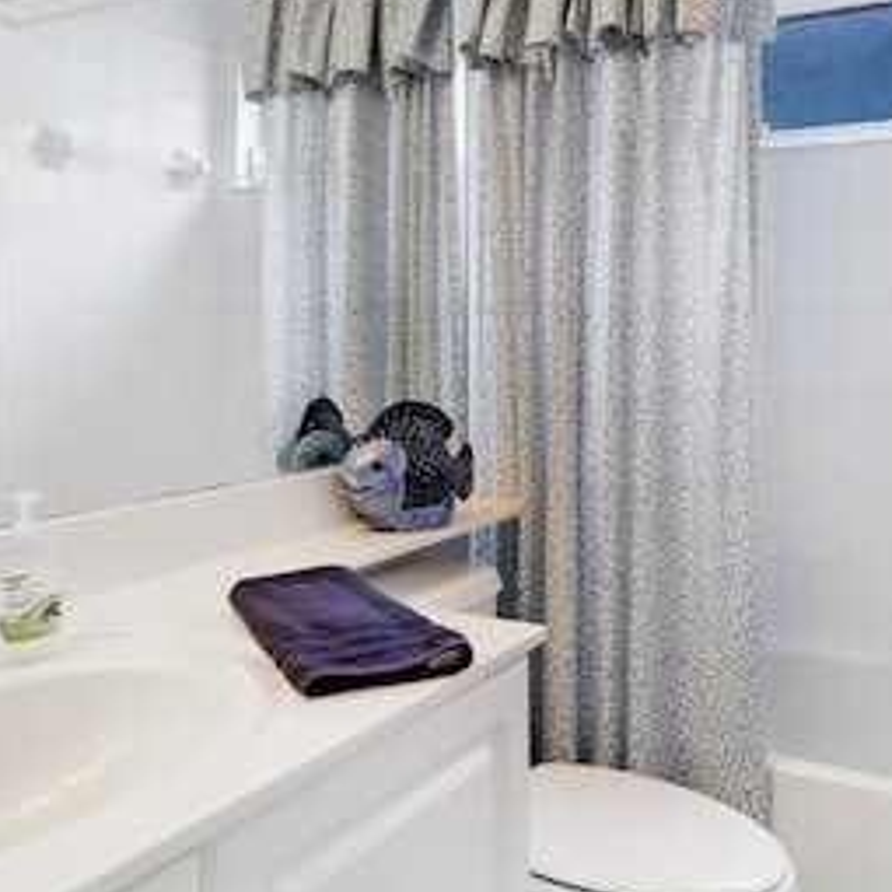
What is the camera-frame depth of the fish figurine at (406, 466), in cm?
169.4
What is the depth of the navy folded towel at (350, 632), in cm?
104.2
